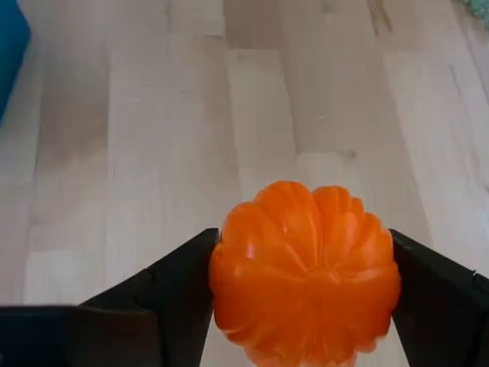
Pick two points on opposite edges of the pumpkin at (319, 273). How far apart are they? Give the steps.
Actual span ≈ 4.5 cm
Endpoints: (210, 273), (397, 273)
Apparent span = 397 − 210 = 187 px
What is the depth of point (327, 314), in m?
0.07
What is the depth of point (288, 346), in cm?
7.3
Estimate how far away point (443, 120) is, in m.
0.29
